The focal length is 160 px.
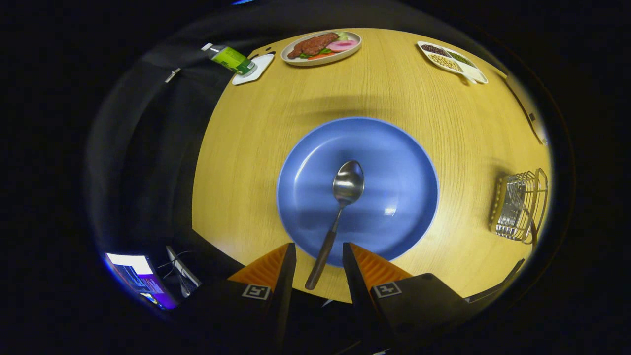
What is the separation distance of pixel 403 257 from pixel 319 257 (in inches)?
4.58

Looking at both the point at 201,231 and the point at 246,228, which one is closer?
the point at 246,228

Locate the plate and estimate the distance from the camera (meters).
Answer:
(394, 162), 0.190 meters

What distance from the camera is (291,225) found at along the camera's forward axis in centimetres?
22.3

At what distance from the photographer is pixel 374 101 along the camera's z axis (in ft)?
0.71

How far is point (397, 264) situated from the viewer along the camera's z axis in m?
0.18

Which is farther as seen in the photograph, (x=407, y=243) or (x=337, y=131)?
(x=337, y=131)

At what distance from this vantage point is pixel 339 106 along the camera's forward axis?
238mm

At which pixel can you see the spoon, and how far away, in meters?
[348,184], 0.205 meters

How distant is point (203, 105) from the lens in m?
0.59

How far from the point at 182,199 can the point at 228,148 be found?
1.959ft

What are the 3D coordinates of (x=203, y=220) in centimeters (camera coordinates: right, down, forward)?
(-33.3, 11.9, 36.9)

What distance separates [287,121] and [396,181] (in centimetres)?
21.9

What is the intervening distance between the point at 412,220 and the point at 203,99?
101.7 cm

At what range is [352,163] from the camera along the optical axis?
20.8 centimetres

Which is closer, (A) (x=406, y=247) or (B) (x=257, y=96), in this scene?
(A) (x=406, y=247)

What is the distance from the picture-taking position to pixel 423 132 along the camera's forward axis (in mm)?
184

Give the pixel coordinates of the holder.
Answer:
[520,206]

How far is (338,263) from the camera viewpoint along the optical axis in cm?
18.9

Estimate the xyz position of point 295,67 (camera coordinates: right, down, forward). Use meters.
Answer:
(-0.057, -0.324, 0.288)
